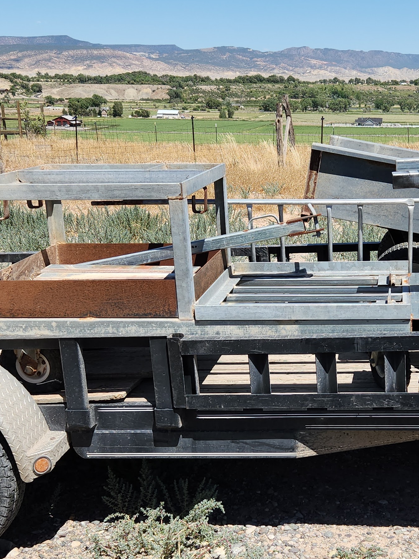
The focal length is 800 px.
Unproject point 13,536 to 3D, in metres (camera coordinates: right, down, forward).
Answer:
(-1.06, 1.39, 4.36)

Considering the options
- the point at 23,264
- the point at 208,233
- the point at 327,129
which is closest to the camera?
the point at 23,264

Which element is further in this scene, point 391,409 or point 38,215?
point 38,215

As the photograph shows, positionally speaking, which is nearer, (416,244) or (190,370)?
(190,370)

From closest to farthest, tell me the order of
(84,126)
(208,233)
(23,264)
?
1. (23,264)
2. (208,233)
3. (84,126)

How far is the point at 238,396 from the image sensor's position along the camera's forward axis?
12.3ft

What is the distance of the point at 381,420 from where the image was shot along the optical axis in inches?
145

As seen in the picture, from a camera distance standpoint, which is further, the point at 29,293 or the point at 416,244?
the point at 416,244

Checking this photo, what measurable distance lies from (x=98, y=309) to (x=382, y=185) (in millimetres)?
5073

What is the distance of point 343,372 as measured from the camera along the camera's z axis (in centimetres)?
484

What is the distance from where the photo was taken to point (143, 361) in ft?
15.8

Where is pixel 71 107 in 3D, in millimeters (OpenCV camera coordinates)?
(-12801, -16064, 79686)

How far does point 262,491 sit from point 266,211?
434 inches

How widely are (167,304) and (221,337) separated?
0.32 metres

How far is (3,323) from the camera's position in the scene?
3937 mm

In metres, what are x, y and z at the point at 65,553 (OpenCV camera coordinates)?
(-0.74, 1.42, 4.12)

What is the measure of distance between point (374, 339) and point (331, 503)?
4.38 feet

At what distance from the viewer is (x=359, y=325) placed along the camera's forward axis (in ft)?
12.5

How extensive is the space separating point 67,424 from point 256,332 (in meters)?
1.03

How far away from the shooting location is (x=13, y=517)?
3.91 meters

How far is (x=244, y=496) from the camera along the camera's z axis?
456cm

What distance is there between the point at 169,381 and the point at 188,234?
0.70m

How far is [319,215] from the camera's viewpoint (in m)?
6.79
